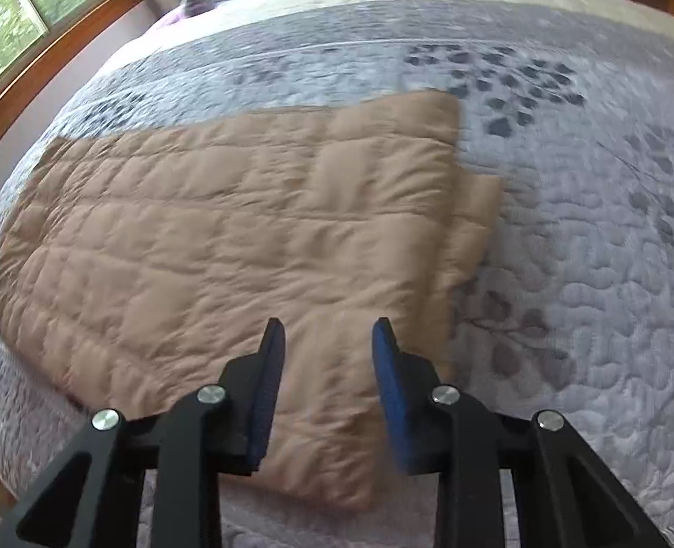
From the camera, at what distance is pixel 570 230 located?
8.31 inches

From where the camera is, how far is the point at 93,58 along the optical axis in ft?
3.912

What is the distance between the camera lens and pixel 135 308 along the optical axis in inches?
8.47

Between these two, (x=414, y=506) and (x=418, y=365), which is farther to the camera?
(x=414, y=506)

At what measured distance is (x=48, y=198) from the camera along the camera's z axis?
0.983 ft

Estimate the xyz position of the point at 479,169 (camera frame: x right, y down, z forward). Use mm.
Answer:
(112, -80, 252)

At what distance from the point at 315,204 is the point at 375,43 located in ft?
0.945

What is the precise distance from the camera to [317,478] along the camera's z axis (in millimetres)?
153

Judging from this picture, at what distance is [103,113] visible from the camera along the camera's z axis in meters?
0.489

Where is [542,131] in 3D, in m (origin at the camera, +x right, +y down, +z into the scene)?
(0.183, -0.121, 0.256)

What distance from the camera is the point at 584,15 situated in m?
0.332

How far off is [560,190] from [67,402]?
451 millimetres

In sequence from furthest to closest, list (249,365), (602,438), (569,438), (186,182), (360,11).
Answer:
(360,11), (186,182), (602,438), (249,365), (569,438)

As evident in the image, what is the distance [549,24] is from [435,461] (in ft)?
1.763

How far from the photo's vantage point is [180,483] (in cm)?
5.2

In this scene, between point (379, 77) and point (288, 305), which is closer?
point (288, 305)

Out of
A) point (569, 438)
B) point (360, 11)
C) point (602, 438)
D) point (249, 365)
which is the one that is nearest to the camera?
point (569, 438)

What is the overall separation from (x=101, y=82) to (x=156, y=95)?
0.338m

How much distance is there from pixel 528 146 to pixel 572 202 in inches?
2.59

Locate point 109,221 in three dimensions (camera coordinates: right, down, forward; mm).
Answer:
(-195, -41, 254)

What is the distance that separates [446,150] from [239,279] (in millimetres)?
155

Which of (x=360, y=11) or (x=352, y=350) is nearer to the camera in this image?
(x=352, y=350)

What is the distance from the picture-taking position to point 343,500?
152 millimetres
